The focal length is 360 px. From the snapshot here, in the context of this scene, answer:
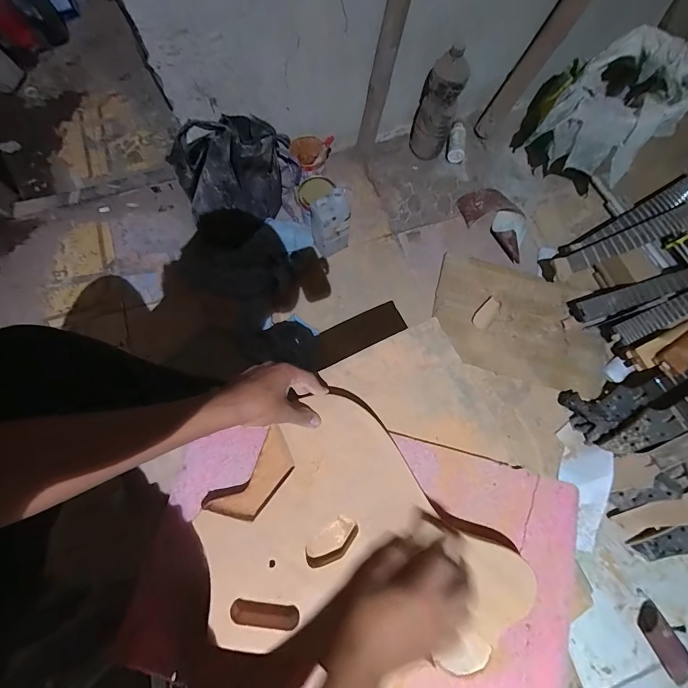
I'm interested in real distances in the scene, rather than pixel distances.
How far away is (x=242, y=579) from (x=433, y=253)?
0.914 m

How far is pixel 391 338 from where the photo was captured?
560 mm

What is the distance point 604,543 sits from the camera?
0.860 metres

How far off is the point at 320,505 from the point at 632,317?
0.969 meters

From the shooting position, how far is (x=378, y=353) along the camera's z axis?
21.88 inches

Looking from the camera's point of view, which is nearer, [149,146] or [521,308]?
[521,308]

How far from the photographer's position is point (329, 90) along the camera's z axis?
97.7 centimetres

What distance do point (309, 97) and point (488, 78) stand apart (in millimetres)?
519

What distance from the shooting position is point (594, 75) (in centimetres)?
88.0

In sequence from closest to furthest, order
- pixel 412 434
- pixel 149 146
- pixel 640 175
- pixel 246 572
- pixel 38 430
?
pixel 38 430 < pixel 246 572 < pixel 412 434 < pixel 149 146 < pixel 640 175

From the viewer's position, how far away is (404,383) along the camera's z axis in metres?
0.547

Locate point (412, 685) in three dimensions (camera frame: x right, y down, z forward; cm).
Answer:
(8.3, 41.0, 43.3)

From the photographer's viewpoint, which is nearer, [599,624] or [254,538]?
[254,538]

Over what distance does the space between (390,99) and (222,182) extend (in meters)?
0.547

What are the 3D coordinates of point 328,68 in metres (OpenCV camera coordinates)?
(-0.040, -0.701, 0.914)

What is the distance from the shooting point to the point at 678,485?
83.4 cm

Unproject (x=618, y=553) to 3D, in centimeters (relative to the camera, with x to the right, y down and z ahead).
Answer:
(64.9, 49.5, 85.3)

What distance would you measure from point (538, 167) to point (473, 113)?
274 millimetres

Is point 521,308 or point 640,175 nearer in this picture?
point 521,308

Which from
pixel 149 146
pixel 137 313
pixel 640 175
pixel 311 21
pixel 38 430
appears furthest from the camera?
pixel 640 175

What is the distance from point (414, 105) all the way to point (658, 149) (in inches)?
33.40

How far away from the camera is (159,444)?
1.099 ft

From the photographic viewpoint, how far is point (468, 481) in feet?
1.658
